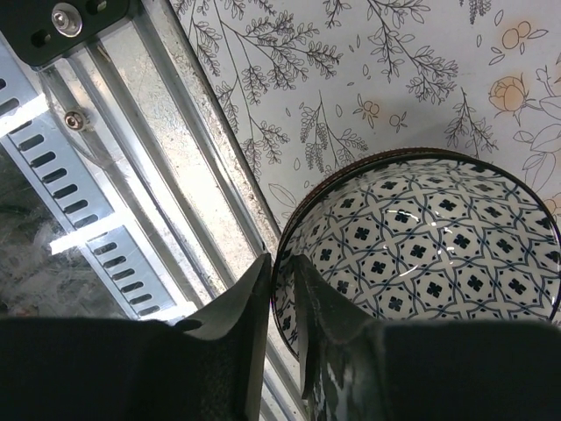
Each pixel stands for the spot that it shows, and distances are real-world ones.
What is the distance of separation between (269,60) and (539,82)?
0.14 meters

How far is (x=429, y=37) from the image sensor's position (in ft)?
0.55

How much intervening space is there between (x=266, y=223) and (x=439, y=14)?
0.466 feet

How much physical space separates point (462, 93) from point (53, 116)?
0.741 ft

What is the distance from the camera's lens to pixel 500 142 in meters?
0.18

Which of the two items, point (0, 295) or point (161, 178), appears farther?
point (0, 295)

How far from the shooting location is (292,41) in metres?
0.17

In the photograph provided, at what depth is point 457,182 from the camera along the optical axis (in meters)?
0.15

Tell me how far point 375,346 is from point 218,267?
203mm

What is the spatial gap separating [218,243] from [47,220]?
113mm

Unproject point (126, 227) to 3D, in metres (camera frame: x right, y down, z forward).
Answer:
(-0.101, 0.008, 0.220)

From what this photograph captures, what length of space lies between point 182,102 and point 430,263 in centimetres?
15.7

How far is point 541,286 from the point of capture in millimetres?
140

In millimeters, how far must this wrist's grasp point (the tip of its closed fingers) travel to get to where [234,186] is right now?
72

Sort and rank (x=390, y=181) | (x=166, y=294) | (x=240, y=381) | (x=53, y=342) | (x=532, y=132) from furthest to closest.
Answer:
(x=166, y=294) > (x=532, y=132) > (x=390, y=181) > (x=240, y=381) > (x=53, y=342)

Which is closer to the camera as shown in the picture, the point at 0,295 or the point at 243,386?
the point at 243,386

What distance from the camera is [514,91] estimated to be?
17.4 centimetres

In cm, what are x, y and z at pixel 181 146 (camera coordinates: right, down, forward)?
(-5.8, -3.9, 19.7)

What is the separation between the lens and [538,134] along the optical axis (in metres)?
0.18

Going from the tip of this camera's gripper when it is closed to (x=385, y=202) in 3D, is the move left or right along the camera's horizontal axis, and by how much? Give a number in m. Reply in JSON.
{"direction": "right", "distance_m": 0.051}

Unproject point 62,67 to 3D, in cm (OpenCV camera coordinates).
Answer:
(-12.0, -8.0, 18.4)

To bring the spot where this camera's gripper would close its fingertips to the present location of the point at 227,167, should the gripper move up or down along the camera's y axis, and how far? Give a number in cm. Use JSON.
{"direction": "up", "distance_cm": 4.6}

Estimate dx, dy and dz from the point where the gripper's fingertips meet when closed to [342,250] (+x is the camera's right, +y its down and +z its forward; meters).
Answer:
(0.030, 0.000, 0.025)

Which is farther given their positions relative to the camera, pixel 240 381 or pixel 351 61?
pixel 351 61

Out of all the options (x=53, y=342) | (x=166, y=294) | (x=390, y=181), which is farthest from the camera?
(x=166, y=294)

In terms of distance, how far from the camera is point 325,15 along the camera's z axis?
0.17 m

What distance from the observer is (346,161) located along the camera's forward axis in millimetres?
194
